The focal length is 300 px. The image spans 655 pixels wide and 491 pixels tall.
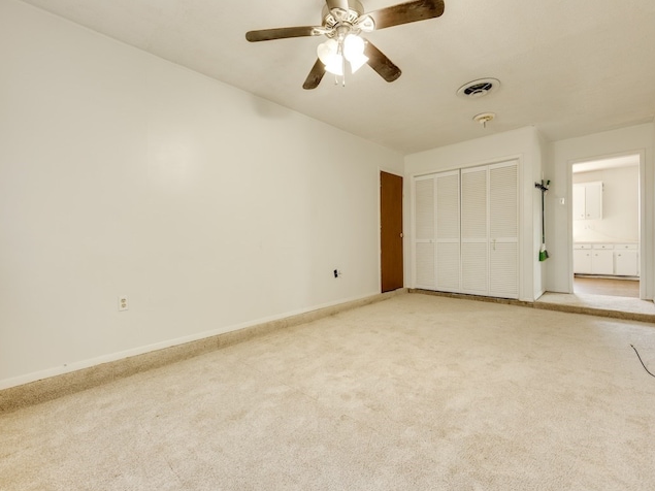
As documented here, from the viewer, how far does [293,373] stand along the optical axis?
6.90 ft

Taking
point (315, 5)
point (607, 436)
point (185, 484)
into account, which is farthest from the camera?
point (315, 5)

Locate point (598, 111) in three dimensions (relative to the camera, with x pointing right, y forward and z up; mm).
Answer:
(3157, 3475, 1553)

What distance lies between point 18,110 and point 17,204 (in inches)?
22.3

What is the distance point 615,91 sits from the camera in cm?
298

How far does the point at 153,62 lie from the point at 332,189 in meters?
2.21

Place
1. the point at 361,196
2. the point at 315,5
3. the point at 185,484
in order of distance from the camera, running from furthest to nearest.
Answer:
1. the point at 361,196
2. the point at 315,5
3. the point at 185,484

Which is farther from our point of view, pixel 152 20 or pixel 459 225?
pixel 459 225

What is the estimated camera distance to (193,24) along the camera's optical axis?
2047 mm

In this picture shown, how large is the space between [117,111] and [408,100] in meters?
2.65

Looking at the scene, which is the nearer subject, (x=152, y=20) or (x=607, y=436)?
(x=607, y=436)

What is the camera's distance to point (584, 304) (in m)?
3.72

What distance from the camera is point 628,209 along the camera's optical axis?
253 inches

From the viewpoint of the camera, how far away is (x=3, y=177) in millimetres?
1753

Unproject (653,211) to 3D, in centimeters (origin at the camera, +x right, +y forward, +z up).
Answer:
(414, 379, 42)

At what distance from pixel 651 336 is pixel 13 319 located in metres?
4.96

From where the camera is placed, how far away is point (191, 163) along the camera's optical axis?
2537 mm

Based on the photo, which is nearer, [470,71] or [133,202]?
[133,202]

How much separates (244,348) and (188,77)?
2.37 m

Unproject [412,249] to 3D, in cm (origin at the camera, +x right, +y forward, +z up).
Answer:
(146, 516, -6)

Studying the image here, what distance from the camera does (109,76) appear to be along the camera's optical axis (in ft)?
7.02

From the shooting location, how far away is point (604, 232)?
267 inches

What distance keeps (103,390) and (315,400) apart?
139 cm
